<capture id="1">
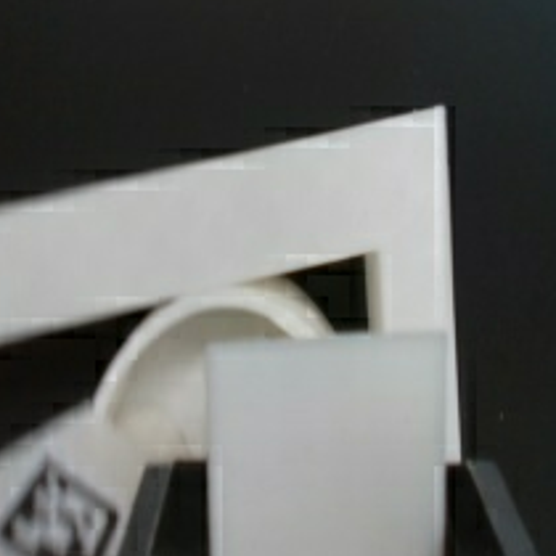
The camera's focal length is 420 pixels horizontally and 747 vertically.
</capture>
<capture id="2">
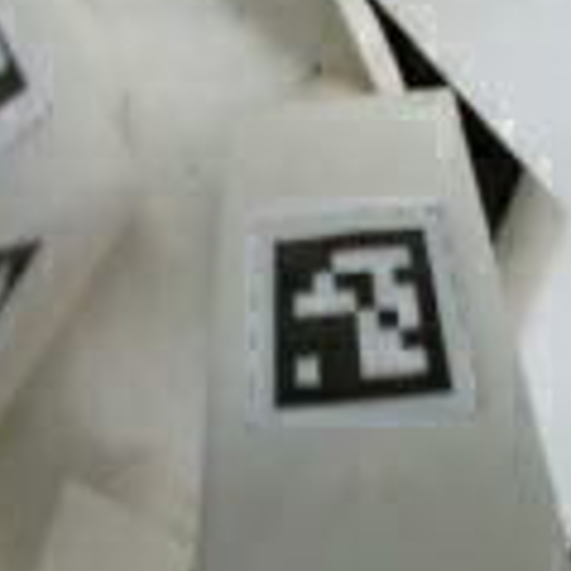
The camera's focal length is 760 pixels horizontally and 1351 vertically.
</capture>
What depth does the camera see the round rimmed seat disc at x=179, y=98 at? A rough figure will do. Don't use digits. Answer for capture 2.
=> Six inches
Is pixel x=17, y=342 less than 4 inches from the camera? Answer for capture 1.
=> No
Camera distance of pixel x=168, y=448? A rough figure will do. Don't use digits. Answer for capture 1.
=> Six inches
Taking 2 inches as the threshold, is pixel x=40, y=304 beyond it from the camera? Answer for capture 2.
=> Yes
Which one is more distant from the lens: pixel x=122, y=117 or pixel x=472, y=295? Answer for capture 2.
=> Pixel x=122, y=117
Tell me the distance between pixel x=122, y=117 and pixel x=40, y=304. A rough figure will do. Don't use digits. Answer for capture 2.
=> One inch
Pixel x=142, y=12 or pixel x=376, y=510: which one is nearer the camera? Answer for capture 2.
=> Pixel x=376, y=510
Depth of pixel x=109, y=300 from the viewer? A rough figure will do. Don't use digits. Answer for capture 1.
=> Five inches
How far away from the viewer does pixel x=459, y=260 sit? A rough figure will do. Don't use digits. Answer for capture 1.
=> Six inches
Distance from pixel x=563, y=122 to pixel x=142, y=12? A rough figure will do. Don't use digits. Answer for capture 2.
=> Three inches
